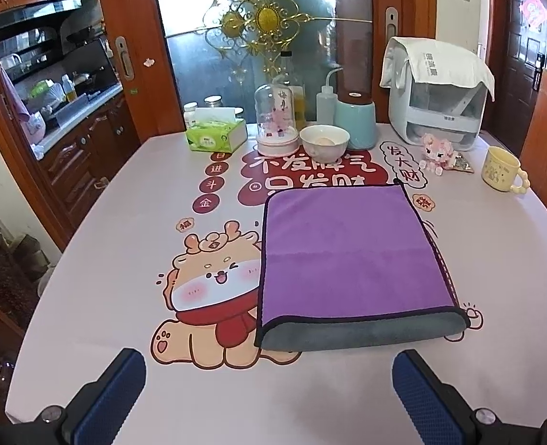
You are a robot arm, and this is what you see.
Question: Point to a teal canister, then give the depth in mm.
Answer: (356, 121), 655 millimetres

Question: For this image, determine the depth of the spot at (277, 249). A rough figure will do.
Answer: Estimated at 465 millimetres.

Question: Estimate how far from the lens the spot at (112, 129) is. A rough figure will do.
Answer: Close to 1773 millimetres.

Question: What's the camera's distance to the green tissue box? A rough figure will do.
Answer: The depth is 710 millimetres.

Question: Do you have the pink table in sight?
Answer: yes

